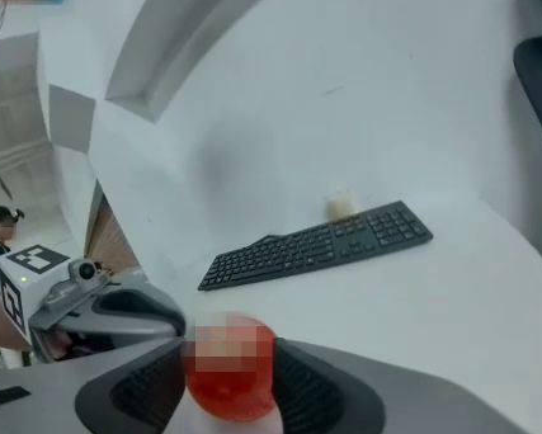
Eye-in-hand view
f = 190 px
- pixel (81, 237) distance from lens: 235.5 cm
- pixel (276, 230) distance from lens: 57.9 cm
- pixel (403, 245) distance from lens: 27.0 cm
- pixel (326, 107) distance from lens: 39.8 cm
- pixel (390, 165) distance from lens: 38.2 cm
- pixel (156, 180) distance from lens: 62.2 cm
